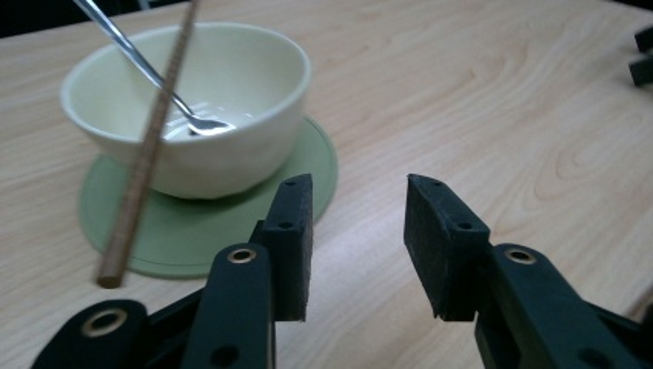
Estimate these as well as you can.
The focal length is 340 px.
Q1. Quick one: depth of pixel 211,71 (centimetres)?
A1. 22.4cm

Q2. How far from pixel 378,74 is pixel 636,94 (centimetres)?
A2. 23.2cm

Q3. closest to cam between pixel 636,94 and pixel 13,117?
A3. pixel 13,117

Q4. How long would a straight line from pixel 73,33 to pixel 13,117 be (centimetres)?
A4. 16.1cm

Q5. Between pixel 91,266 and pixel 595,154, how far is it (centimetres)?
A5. 33.0cm

